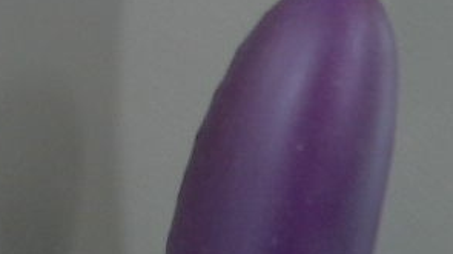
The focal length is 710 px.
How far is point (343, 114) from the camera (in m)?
0.132
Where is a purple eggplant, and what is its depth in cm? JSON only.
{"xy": [275, 227], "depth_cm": 13.0}
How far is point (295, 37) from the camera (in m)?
0.137
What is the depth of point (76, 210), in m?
0.228
